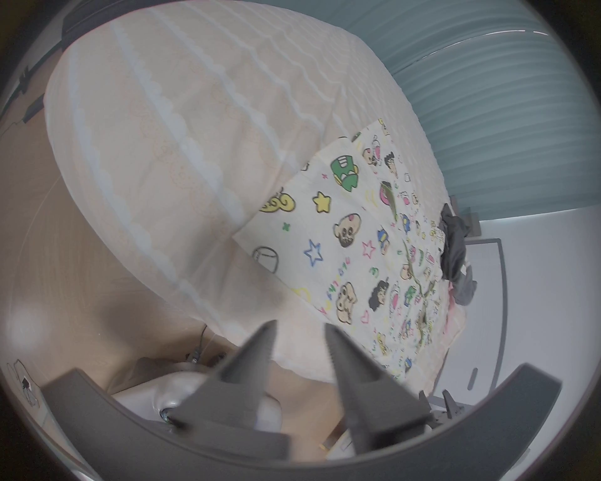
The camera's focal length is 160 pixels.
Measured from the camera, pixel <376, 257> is twenty-two centimetres away.
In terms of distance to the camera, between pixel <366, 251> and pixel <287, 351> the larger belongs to pixel <366, 251>.
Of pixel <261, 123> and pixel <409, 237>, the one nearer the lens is pixel <261, 123>.
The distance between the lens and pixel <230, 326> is fourteen centimetres.
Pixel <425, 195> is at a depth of forty-nine centimetres.
